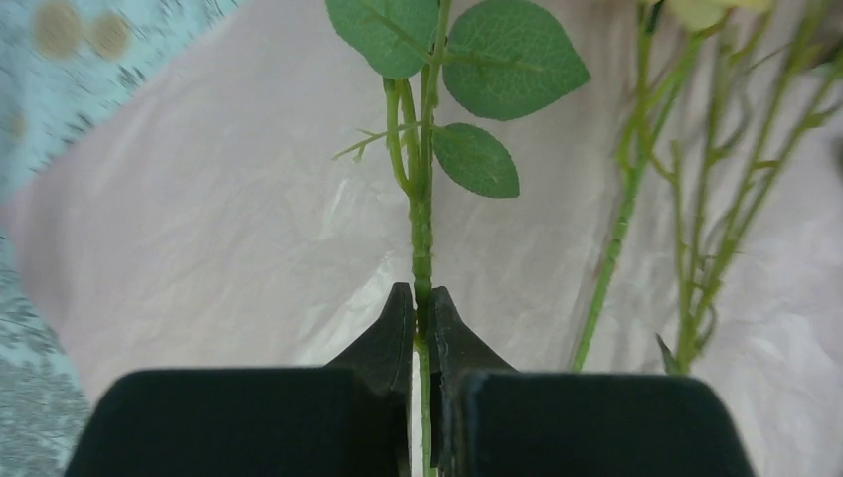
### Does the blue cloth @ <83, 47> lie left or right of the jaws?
left

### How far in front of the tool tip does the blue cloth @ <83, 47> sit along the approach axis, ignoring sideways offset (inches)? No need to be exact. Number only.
7

